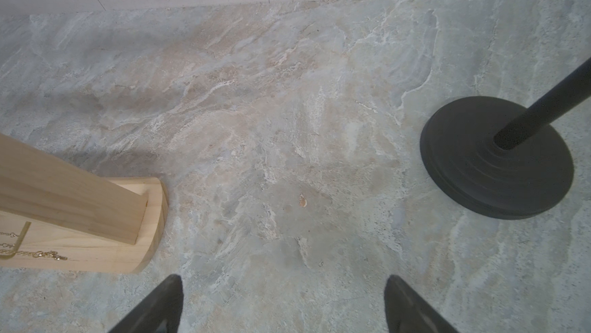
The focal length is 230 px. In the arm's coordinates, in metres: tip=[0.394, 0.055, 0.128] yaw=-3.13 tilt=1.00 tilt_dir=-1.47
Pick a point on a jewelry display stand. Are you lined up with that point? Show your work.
Jewelry display stand: at (51, 216)
Spot straight below the gripper: (300, 292)
Offset right in the picture ≈ -0.154 m
Offset up in the picture ≈ 0.037 m
Picture right, in the arm's axes = (cos(yaw), sin(yaw)) = (cos(-3.13), sin(-3.13)) = (-1.000, -0.012)
Picture up, in the arm's axes = (-sin(yaw), cos(yaw)) = (0.012, -1.000)
Move = offset right · picture right + offset up · picture up = -0.154 · (-1.000, -0.012) + 0.037 · (0.012, -1.000) = (0.154, -0.035) m
Goal = tip + move = (0.394, 0.055) + (0.154, -0.035) = (0.548, 0.020) m
Distance to move = √(0.154² + (-0.035)²) = 0.158 m
Lined up (within 0.02 m)? 0.158 ≥ 0.02, so no
